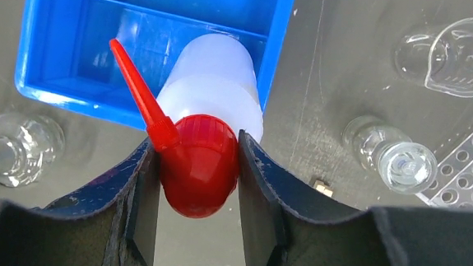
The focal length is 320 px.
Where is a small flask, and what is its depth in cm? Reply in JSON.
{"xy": [18, 146], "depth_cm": 30.0}
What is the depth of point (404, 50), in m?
0.30
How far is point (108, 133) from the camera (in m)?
0.35
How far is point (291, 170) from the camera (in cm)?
32.9
